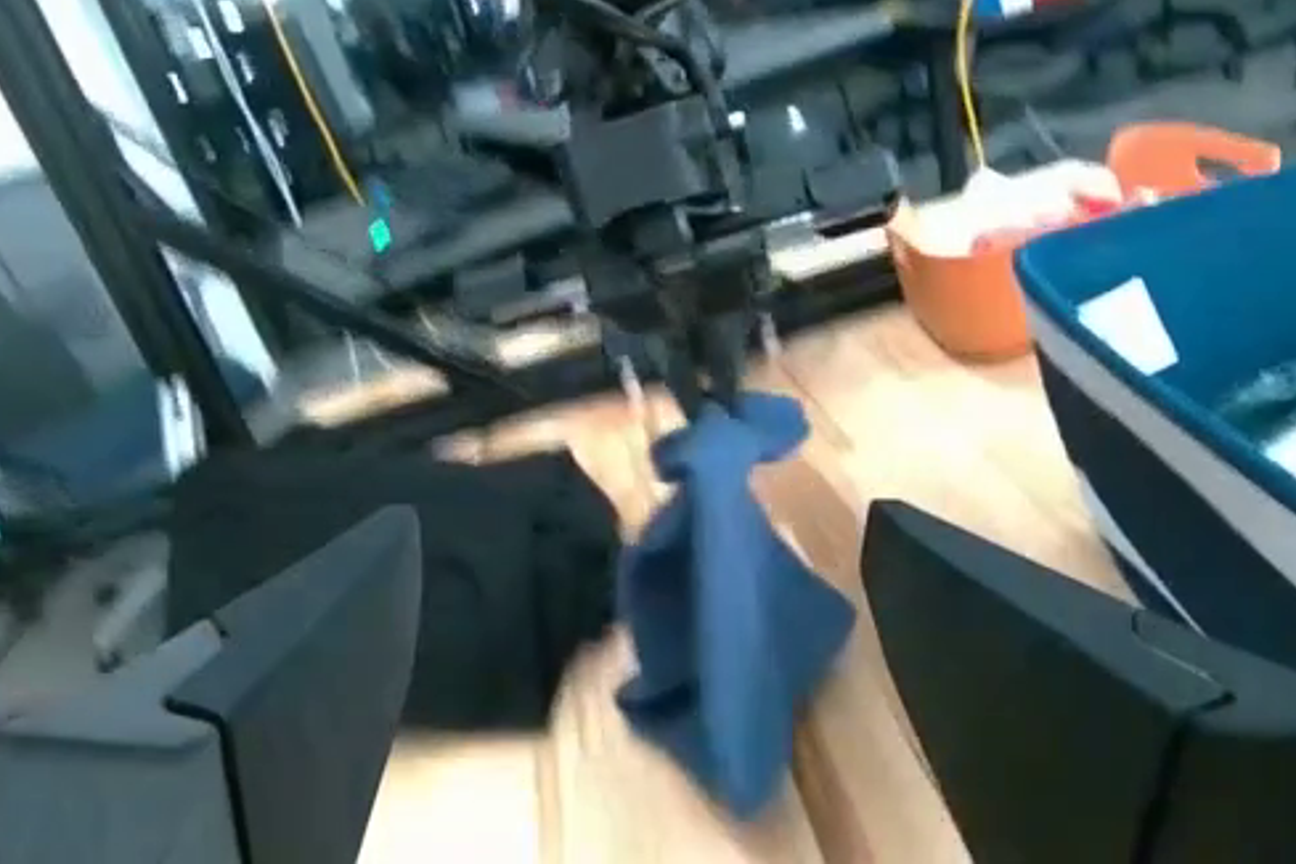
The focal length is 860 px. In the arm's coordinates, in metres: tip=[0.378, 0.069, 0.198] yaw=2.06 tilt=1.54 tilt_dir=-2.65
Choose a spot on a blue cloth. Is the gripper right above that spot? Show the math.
Blue cloth: pixel (732, 605)
Spot straight below the gripper: below the picture
Gap right in the picture ≈ 0.005 m
Gap up in the picture ≈ 0.155 m
Picture right, in the arm's axes = (cos(yaw), sin(yaw)) = (cos(2.06), sin(2.06)) = (-0.470, 0.883)
Picture up, in the arm's axes = (-sin(yaw), cos(yaw)) = (-0.883, -0.470)
Move = gap right × picture right + gap up × picture up = 0.005 × (-0.470, 0.883) + 0.155 × (-0.883, -0.470) = (-0.139, -0.068) m
Target = tip + move = (0.378, 0.069) + (-0.139, -0.068) = (0.239, 0.001) m
Length of the move = √((-0.139)² + (-0.068)²) = 0.155 m
Lined up (within 0.02 m)? 0.155 ≥ 0.02, so no
